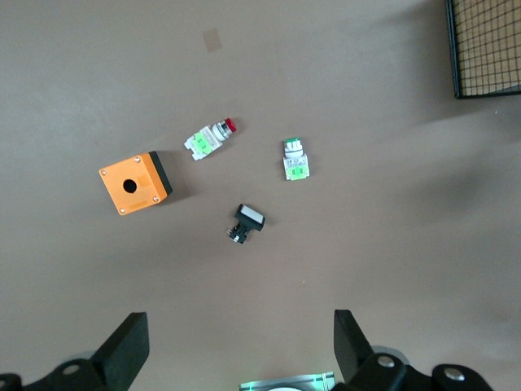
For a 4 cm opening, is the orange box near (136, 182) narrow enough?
No.

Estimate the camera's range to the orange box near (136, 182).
47.7 cm.

